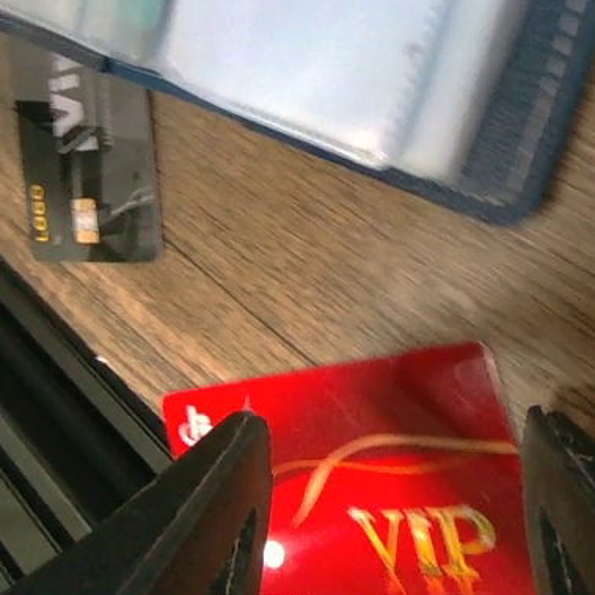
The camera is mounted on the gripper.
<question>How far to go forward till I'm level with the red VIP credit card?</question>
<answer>approximately 0.4 in</answer>
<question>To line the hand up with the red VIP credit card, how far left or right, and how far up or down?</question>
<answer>right by 0.0 in, down by 0.8 in</answer>
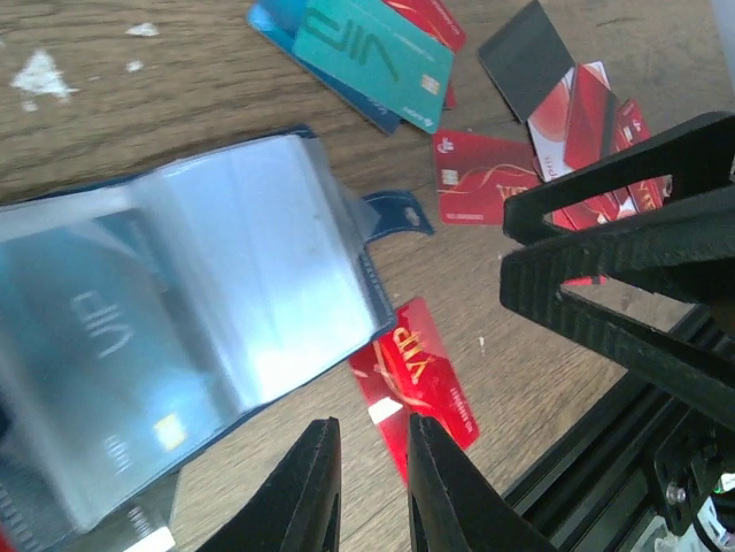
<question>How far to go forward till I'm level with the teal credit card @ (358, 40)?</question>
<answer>approximately 7.2 in</answer>
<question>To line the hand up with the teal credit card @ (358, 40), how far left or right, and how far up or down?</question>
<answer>left by 0.3 in, up by 3.4 in</answer>
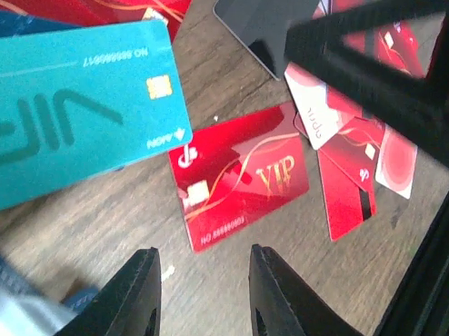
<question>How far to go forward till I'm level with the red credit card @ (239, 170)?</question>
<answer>approximately 3.3 in</answer>
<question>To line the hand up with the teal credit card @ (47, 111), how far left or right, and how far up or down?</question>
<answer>left by 2.2 in, up by 1.1 in</answer>
